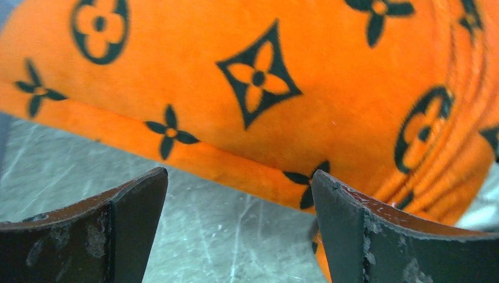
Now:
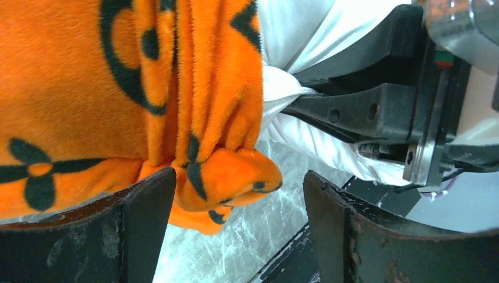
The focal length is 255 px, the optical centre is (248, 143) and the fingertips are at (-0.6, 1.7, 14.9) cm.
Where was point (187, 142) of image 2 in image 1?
[404, 196]
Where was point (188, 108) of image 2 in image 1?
[420, 175]
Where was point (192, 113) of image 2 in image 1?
[421, 179]
